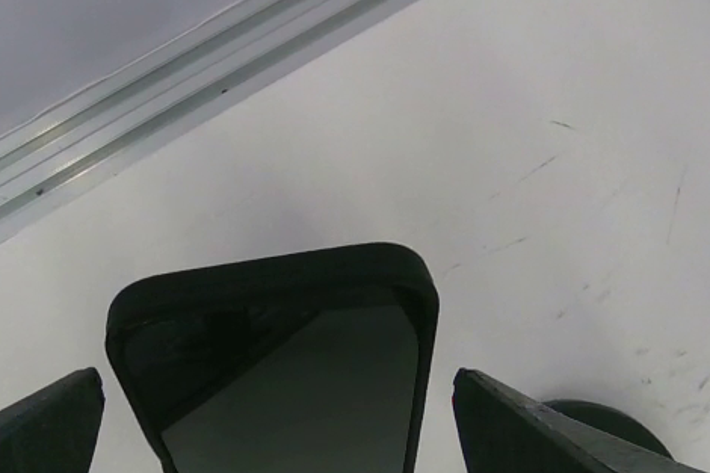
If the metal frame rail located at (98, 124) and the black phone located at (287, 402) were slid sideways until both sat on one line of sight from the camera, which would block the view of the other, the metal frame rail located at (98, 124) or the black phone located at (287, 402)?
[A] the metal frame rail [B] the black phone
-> B
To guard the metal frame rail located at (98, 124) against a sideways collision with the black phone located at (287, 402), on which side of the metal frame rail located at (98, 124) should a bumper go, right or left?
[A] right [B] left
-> A
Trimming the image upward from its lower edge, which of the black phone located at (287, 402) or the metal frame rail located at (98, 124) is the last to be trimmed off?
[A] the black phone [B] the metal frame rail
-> B
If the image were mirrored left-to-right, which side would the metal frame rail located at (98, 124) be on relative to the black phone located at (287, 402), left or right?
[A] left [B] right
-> B
